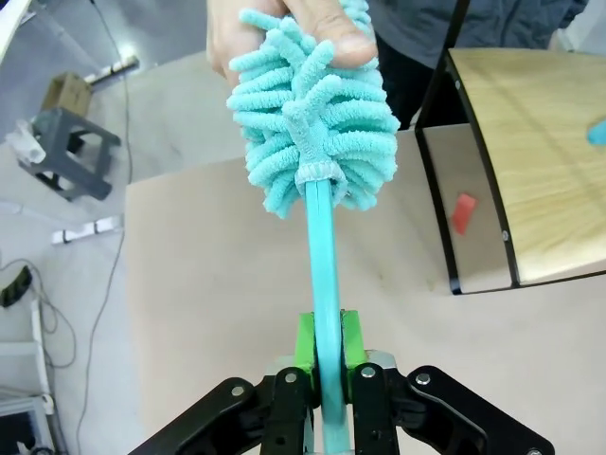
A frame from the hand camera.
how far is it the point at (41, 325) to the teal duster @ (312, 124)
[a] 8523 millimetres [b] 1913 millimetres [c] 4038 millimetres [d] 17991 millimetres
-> b
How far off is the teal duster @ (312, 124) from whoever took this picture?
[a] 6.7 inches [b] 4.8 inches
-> b
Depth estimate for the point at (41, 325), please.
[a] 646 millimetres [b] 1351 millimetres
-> b
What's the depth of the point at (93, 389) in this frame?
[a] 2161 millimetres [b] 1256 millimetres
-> b
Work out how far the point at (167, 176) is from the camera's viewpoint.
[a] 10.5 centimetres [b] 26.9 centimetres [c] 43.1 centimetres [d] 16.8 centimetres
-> c
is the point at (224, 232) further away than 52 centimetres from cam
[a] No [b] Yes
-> a
